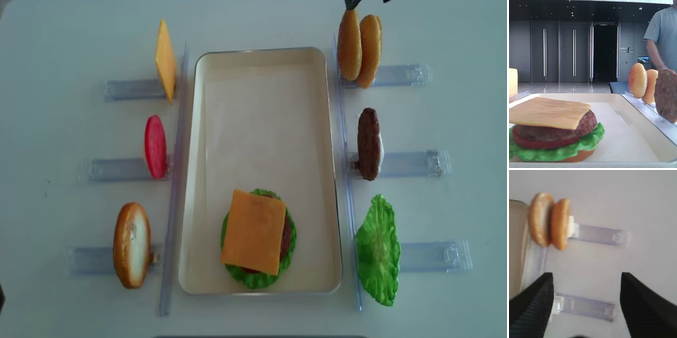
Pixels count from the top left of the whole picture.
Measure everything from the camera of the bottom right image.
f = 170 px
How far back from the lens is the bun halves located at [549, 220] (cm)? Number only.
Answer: 28.6
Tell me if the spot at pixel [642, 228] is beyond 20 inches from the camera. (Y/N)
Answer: N
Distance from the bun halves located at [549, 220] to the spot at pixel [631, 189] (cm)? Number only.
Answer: 18.5
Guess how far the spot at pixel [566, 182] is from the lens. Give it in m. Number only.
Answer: 0.356
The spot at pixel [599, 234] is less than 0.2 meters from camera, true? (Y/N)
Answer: N
